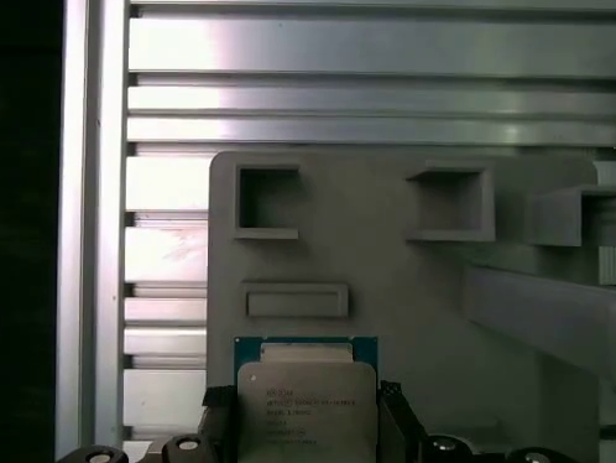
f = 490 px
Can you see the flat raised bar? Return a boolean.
True
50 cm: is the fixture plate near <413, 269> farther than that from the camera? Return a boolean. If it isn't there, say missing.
False
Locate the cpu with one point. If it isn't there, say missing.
<306, 405>
